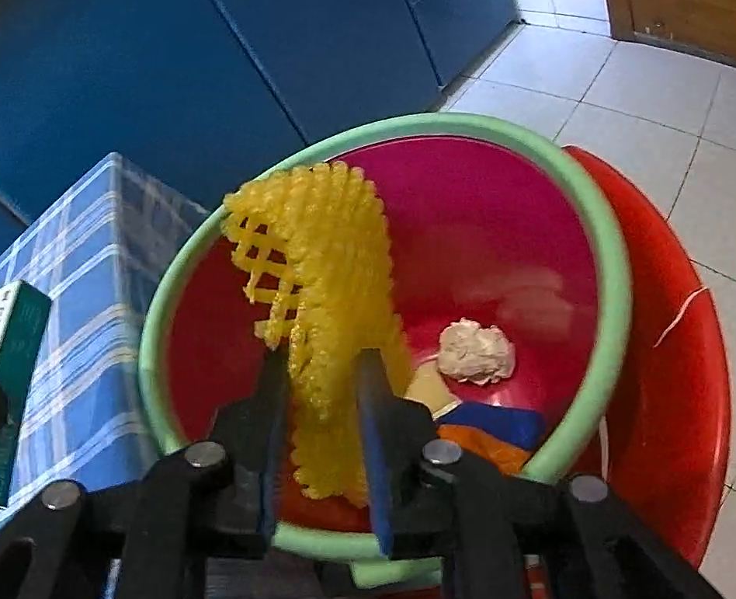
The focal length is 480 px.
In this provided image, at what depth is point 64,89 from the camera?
21.24 inches

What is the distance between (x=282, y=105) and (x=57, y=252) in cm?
57.7

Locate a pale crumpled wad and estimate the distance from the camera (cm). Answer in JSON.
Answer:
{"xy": [477, 353], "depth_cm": 40.3}

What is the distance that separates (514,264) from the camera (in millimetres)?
324

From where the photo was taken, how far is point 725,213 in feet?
2.19

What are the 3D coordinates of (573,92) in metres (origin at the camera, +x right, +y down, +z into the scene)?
(0.490, -0.462, 0.960)

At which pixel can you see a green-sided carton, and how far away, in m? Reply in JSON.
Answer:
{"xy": [3, 371], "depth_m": 0.136}

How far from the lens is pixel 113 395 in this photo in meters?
0.22

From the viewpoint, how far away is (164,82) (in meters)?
0.64

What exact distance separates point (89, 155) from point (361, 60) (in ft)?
1.84

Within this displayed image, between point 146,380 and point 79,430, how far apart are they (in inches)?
2.07

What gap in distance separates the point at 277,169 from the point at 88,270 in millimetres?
157

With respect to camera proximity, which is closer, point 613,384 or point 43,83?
point 613,384

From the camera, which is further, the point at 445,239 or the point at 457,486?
the point at 445,239

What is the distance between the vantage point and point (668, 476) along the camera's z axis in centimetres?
18.6

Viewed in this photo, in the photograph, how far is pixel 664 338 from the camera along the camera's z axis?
0.21 m

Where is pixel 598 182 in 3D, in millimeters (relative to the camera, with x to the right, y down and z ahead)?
(140, -66, 256)

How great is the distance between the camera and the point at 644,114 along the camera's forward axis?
844 millimetres

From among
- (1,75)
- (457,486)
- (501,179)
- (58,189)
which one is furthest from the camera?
(58,189)
